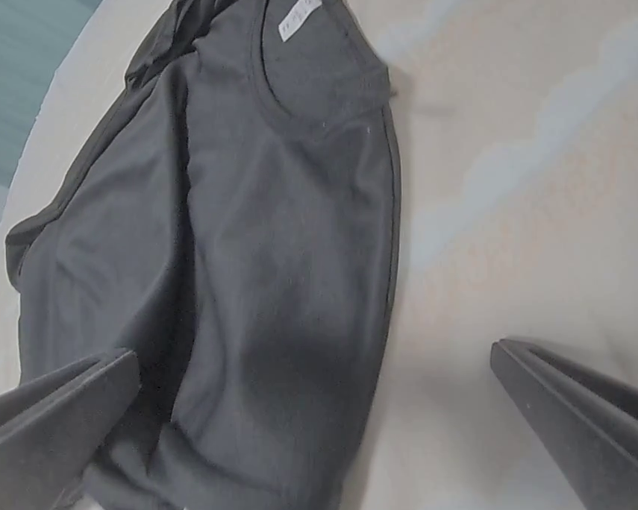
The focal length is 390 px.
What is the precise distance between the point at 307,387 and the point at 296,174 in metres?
0.081

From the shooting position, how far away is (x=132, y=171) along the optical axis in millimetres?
278

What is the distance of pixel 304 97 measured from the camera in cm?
16.5

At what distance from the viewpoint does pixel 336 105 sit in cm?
14.9

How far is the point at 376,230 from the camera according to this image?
0.124 m

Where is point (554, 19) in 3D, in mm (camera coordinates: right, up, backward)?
(79, 72, -99)

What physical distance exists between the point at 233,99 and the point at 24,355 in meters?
0.384

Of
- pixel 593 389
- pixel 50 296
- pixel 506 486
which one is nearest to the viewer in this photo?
pixel 593 389

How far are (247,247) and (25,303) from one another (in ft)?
1.308

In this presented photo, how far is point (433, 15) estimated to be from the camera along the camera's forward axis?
5.14 inches

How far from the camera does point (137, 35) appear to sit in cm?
42.8

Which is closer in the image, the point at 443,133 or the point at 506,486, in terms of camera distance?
the point at 506,486

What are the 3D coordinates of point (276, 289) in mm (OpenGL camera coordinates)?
(-16, -13, -146)

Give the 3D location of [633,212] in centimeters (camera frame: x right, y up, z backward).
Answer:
(7.9, 0.7, -8.1)

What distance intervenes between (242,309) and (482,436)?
94 mm

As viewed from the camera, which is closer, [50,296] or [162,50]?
[162,50]

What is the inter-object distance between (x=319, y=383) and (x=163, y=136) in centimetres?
20.9

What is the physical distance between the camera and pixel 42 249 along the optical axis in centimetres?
41.2

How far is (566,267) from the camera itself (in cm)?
9.1

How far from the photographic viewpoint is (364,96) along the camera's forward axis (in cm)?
13.8

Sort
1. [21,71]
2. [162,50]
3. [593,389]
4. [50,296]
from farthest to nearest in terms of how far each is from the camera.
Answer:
[21,71], [50,296], [162,50], [593,389]

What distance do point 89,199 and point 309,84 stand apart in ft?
0.926

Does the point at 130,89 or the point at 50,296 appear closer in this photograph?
the point at 130,89
